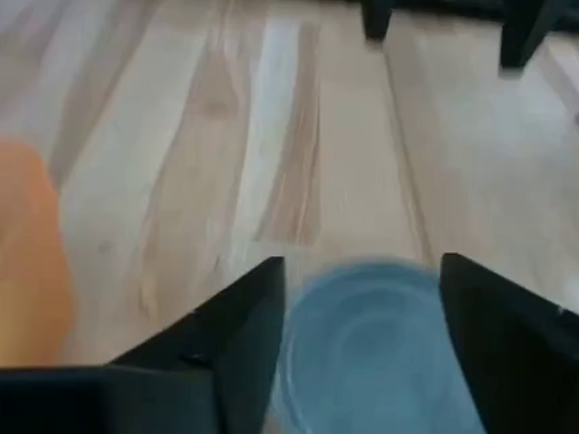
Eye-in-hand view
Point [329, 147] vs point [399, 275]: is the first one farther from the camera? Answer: yes
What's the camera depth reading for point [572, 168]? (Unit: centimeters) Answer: Approximately 27.5 cm.
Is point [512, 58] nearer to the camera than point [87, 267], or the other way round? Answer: It looks like point [512, 58] is nearer.
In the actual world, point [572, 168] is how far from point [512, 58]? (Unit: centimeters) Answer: Estimated: 15.5 cm.
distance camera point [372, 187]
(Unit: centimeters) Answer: 24.8 cm, roughly.
